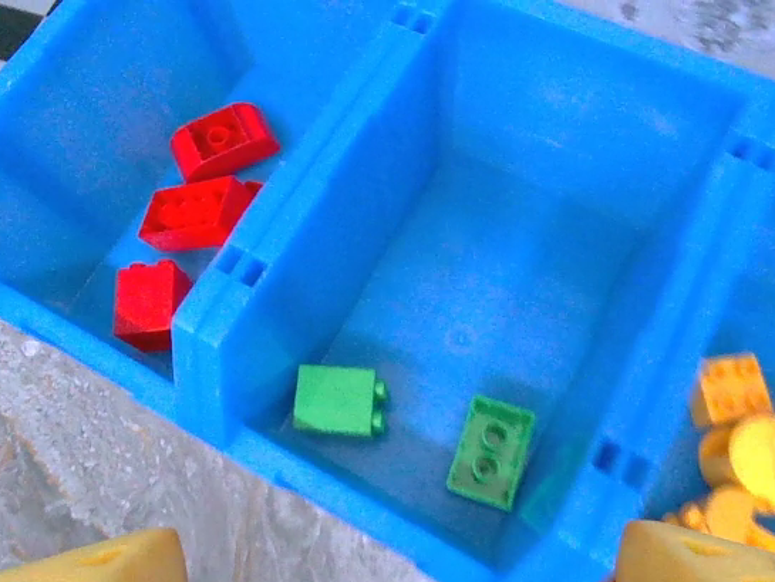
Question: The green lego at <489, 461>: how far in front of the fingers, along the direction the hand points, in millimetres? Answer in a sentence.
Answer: The approach-axis offset between the TCP and the green lego at <489, 461> is 156 millimetres.

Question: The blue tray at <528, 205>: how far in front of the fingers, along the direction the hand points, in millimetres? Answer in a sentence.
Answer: The approach-axis offset between the TCP and the blue tray at <528, 205> is 266 millimetres.

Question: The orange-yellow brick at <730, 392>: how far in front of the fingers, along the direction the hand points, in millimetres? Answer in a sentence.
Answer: The approach-axis offset between the TCP and the orange-yellow brick at <730, 392> is 168 millimetres.

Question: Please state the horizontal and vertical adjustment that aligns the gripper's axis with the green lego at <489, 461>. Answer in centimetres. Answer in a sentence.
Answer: To line the gripper up with the green lego at <489, 461> in its own frame, it should move 4.6 centimetres right and 10.0 centimetres down.

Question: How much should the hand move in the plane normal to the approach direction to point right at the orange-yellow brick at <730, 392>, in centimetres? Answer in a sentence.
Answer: Aligning the claw with the orange-yellow brick at <730, 392> in the gripper's frame takes 16.7 centimetres right and 6.8 centimetres down.

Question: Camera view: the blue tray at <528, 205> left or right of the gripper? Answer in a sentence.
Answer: In the photo, the blue tray at <528, 205> is found to the right of the gripper.

